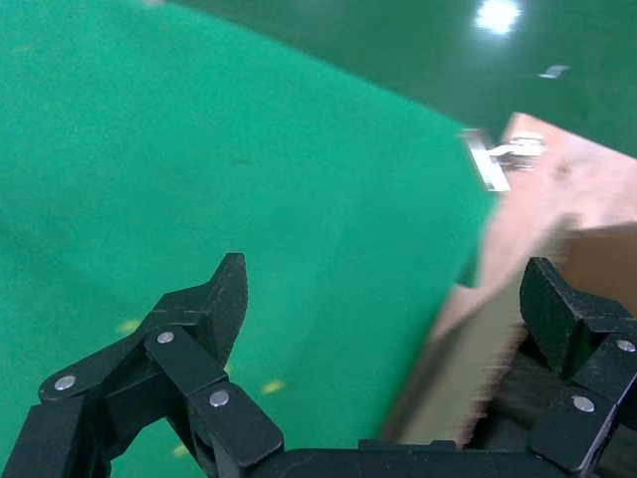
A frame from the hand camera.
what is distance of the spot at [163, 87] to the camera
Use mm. Close to 555 mm.
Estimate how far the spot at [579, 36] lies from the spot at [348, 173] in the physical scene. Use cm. 29.8 cm
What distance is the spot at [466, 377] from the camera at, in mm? The depth is 331 mm.
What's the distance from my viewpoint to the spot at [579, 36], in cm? The depth is 45.3 cm.
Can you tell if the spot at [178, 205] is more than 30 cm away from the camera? yes
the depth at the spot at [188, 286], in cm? That's 48.4 cm.
